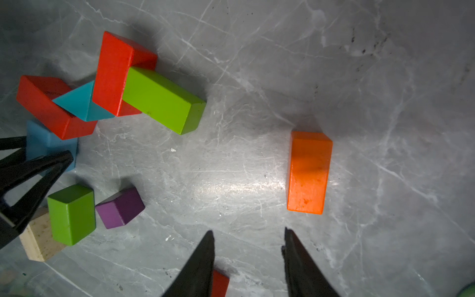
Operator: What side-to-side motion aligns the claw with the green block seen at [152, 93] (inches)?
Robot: 3.0 inches to the left
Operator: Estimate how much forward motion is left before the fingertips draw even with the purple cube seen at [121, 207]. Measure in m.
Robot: 0.074 meters
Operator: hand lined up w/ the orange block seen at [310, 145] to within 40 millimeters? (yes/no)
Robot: no
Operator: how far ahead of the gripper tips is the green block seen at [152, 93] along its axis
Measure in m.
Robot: 0.082 meters
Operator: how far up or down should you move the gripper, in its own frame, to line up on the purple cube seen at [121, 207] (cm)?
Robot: 5.3 centimeters down
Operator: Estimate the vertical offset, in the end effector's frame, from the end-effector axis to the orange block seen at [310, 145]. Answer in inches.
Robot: 1.2 inches up
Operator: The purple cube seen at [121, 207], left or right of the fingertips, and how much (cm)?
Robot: 13.7 centimeters to the left
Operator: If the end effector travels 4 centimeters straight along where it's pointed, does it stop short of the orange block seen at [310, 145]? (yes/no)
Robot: yes
